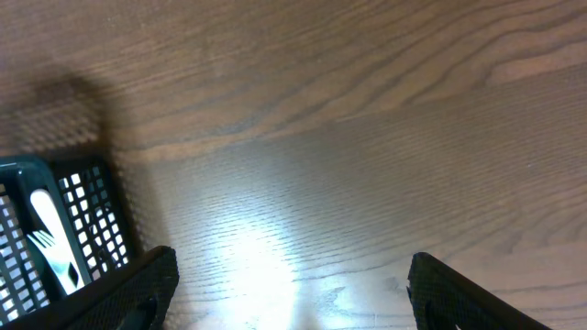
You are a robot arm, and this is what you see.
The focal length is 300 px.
whats the distance gripper tips -> the white plastic fork @ (49,247)
[m] Leave out the unit.
=> 0.351
